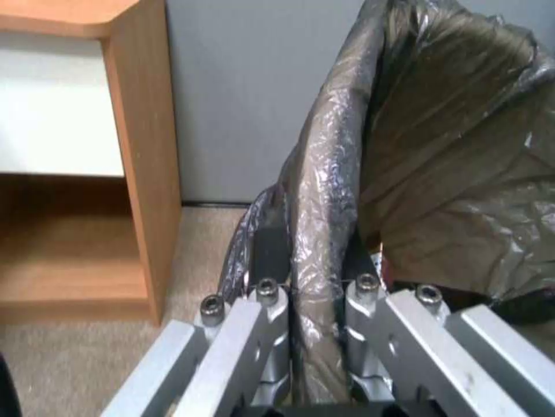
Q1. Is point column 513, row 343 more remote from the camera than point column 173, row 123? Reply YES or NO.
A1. NO

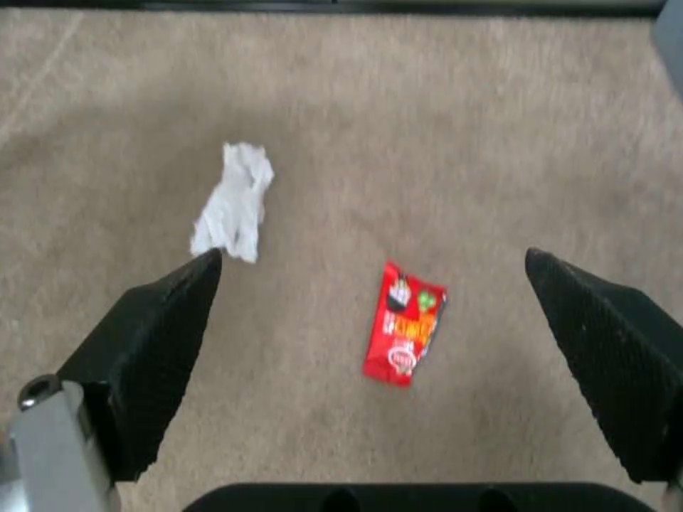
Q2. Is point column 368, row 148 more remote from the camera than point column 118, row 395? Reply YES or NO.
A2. YES

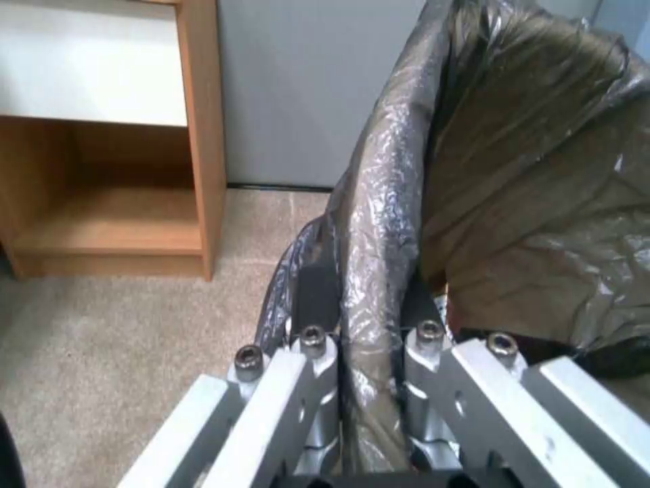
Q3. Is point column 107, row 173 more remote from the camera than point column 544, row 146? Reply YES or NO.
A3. YES

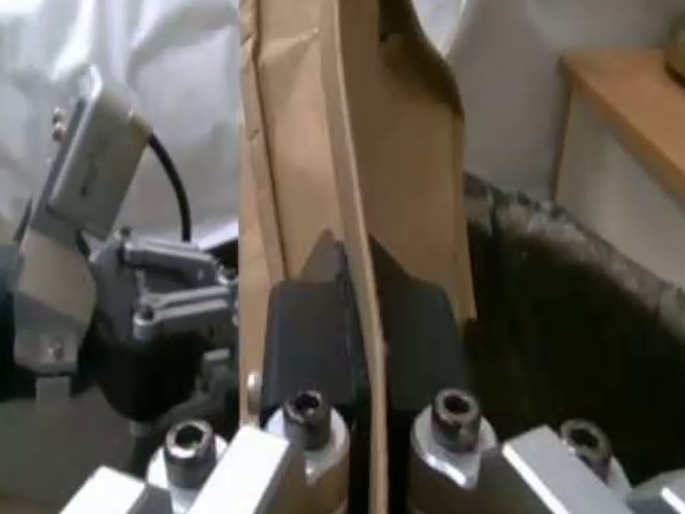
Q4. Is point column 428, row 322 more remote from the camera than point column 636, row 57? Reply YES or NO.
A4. NO

